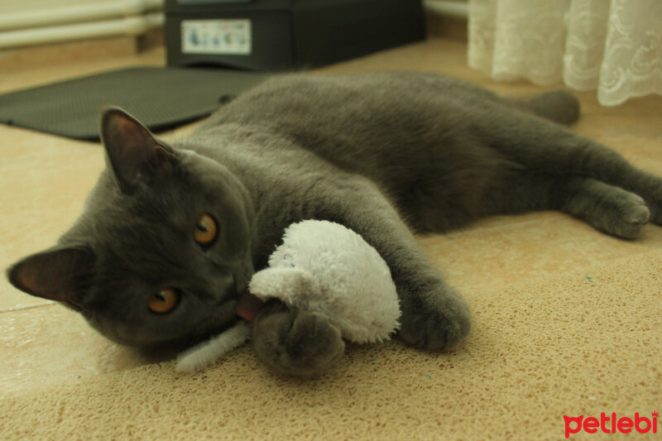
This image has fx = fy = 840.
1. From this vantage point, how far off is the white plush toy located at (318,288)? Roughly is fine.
0.40 m
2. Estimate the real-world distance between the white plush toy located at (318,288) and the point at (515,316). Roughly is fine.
0.11 m
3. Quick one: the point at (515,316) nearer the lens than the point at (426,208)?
yep
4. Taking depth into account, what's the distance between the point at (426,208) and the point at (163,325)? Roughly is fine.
0.21 m
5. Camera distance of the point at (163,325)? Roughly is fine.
0.39 m
